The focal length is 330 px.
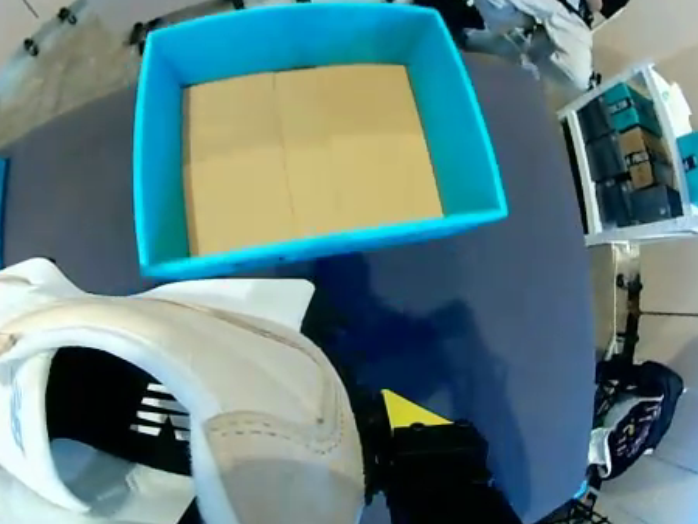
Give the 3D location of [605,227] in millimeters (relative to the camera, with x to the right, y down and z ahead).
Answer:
(1342, -196, 1318)

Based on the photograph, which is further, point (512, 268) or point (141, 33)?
point (141, 33)

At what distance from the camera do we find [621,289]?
1492 mm

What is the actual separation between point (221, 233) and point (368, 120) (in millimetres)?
262

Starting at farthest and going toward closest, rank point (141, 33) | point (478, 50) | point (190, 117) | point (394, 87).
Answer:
1. point (478, 50)
2. point (141, 33)
3. point (394, 87)
4. point (190, 117)

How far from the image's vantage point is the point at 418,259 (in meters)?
0.45

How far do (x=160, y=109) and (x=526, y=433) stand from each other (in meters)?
0.75

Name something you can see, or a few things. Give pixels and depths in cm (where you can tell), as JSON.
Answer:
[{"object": "sneaker", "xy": [143, 417]}, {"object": "shoebox", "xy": [314, 241], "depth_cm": 28.6}]

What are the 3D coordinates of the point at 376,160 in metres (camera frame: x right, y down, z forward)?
(0.038, -0.143, 0.443)

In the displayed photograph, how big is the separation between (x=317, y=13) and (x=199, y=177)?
266 mm

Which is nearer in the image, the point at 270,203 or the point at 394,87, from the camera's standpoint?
the point at 270,203

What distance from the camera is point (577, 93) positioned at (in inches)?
50.01

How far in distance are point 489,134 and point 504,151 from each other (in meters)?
0.04

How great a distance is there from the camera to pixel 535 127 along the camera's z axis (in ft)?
1.67

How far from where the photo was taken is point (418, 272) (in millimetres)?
446

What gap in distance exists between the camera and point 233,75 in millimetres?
408

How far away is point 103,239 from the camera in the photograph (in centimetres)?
37.3

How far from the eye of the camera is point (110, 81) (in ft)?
3.58
